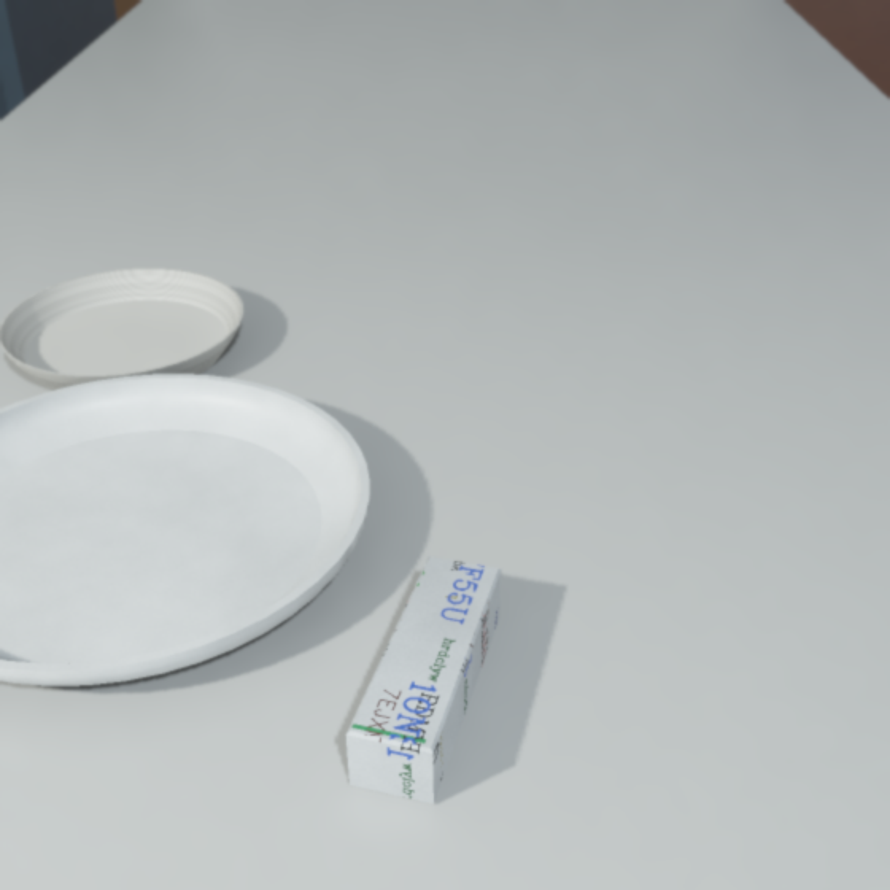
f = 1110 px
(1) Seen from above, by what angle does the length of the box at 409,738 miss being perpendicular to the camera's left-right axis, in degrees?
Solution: 16 degrees.
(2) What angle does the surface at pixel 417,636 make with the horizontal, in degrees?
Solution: 0 degrees.
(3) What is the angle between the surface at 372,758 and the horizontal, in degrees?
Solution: 90 degrees.
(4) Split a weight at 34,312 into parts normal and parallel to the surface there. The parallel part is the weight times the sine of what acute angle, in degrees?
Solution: 59 degrees.
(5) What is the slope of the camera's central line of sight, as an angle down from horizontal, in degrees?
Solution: 33 degrees.
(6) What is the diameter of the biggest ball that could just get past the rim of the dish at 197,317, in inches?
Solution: 4 inches.
